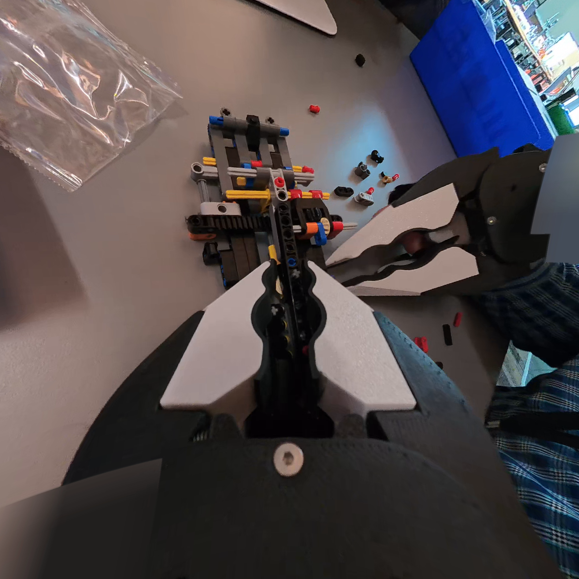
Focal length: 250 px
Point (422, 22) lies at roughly 518 millimeters from the camera.
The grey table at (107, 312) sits 116 millimeters from the camera.
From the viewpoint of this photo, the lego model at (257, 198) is 147 millimeters away.
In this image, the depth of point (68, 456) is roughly 97 millimeters.
